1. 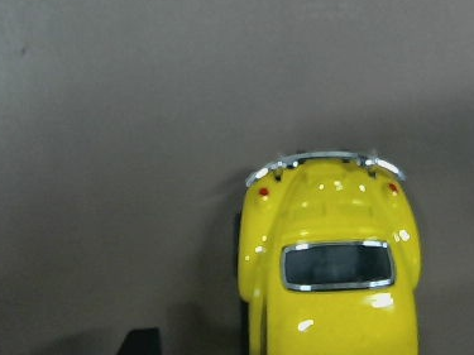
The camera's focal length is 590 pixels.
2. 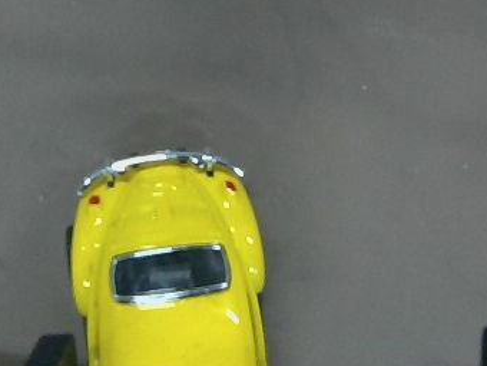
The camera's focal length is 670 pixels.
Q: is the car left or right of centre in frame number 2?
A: left
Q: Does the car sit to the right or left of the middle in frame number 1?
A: right
